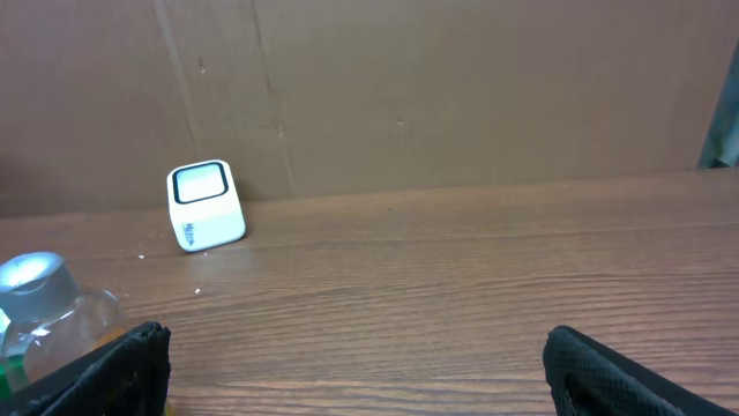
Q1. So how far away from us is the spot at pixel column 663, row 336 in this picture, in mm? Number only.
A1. 307

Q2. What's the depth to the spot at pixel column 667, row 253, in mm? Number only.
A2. 406

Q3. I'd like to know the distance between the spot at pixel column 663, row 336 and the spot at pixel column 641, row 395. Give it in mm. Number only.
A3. 323

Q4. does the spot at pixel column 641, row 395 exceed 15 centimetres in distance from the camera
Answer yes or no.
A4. No.

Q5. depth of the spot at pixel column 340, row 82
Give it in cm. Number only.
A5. 56.0

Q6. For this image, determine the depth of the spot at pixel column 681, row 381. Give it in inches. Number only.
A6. 10.6

